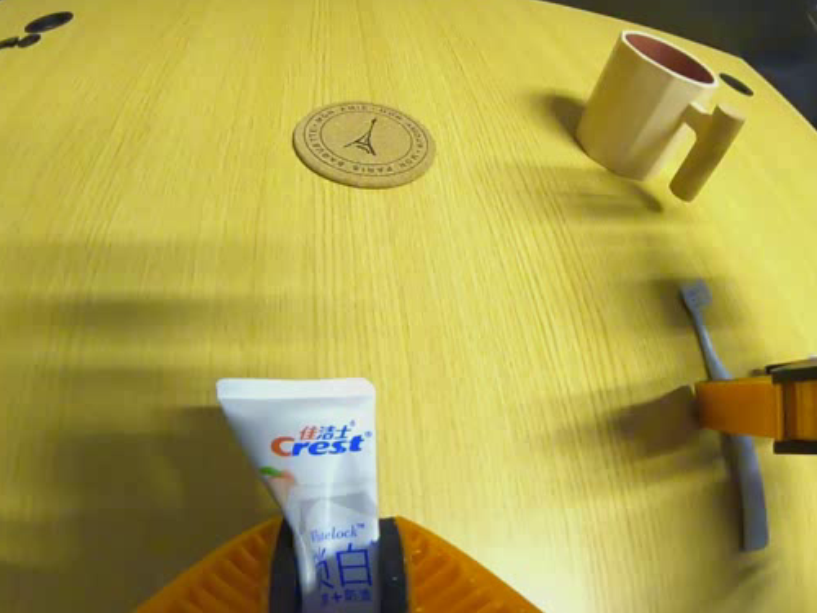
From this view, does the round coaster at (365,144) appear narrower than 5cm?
no
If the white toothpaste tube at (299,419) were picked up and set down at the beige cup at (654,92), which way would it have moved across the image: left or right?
right
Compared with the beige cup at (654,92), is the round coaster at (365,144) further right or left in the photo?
left
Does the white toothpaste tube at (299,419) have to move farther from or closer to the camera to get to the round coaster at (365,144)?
farther
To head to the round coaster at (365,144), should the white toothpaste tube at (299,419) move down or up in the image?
up
